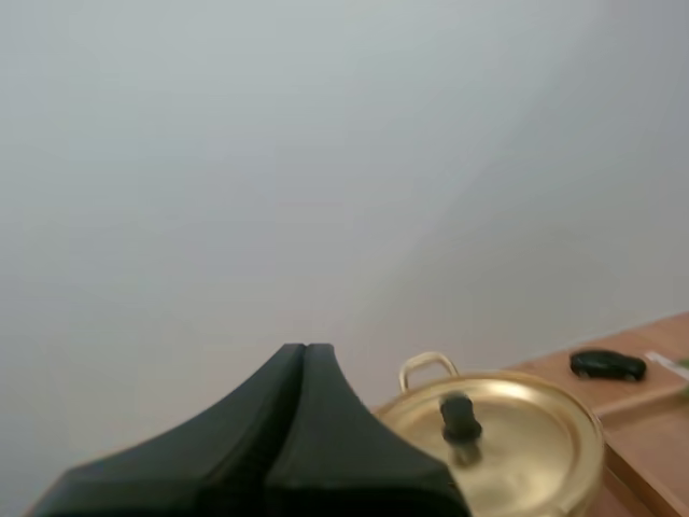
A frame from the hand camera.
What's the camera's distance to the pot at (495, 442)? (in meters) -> about 0.278 m
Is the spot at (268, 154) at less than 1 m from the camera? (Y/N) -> Y
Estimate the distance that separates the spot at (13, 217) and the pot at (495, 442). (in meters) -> about 0.515 m
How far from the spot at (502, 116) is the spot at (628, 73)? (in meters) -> about 0.145 m
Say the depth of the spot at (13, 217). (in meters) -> about 0.443 m
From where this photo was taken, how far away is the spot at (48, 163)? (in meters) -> about 0.434 m
